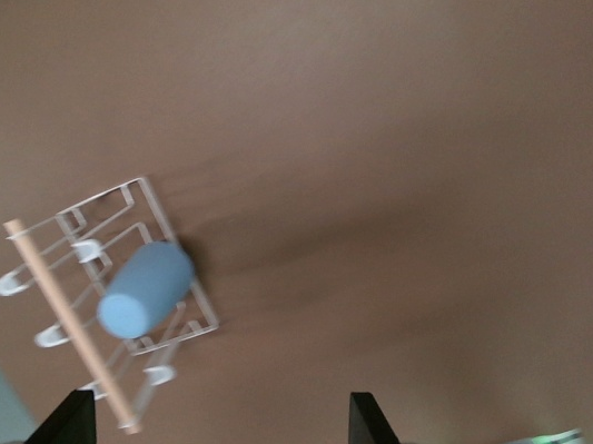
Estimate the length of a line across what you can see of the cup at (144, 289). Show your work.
True span ≈ 7.5 cm
Edges: (121, 268), (170, 313)
Span in the image = √((170 − 121)² + (313 − 268)²) = 67 px
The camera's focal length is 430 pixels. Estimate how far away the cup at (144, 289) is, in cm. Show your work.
Distance from the camera = focal length × true span ÷ span in the image = 430 × 7.5 ÷ 67 = 48.1 cm
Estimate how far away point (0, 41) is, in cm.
51.2
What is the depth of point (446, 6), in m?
0.44
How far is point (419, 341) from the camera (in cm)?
57.4
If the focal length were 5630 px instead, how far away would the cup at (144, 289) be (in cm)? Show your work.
Distance from the camera = focal length × true span ÷ span in the image = 5630 × 7.5 ÷ 67 = 630.2 cm
